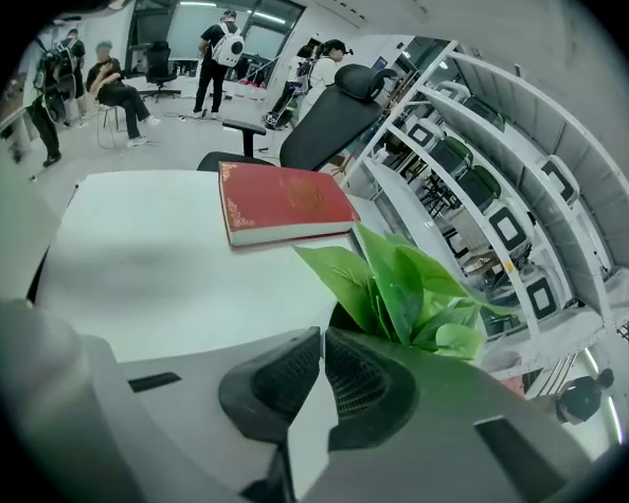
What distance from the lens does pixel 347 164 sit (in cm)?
225.1

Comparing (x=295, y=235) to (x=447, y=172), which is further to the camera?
(x=447, y=172)

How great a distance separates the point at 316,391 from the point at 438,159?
1.471 meters

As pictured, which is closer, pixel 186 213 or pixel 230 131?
pixel 186 213

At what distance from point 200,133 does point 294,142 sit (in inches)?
84.37

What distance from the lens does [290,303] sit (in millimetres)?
239

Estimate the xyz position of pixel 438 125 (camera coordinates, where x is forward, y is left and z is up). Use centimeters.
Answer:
(112.1, -127.4, 131.3)

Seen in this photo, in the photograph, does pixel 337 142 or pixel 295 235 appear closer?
pixel 295 235

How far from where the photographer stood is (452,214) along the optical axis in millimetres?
2038

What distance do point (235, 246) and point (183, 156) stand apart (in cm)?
211.6

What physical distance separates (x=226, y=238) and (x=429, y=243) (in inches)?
51.26

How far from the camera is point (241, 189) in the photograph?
248mm

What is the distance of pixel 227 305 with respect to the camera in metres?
0.197

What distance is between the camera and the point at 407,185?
1559 mm

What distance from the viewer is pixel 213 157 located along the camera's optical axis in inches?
27.82

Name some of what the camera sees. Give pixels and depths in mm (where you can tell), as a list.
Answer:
- red hardback book [282,201]: 273 mm
- leaves [405,287]

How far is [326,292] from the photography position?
0.277m

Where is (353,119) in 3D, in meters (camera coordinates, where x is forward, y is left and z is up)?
(0.451, -0.130, 0.461)
